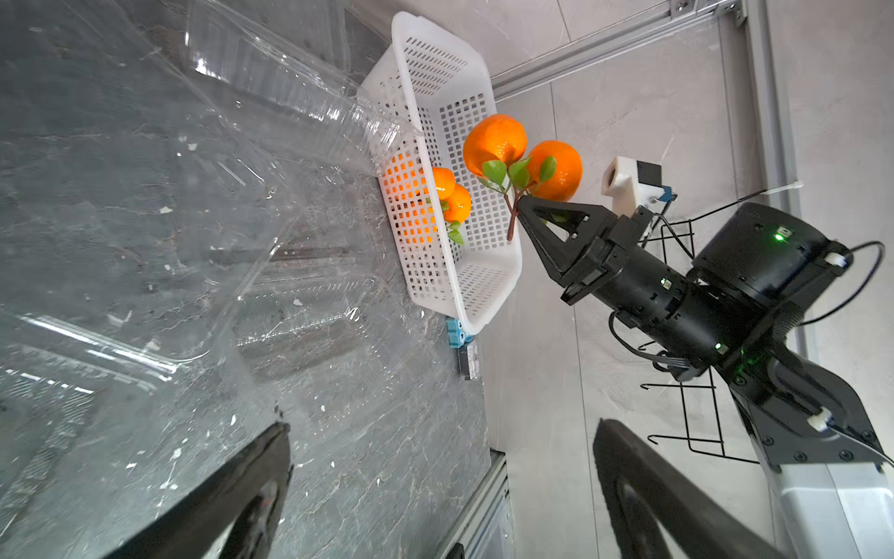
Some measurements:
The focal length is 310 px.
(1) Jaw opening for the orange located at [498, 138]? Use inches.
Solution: 1.6
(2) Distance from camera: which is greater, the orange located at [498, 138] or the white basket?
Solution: white basket
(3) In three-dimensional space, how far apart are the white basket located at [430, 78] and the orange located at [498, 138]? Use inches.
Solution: 8.8
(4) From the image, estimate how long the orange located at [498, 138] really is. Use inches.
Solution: 2.5
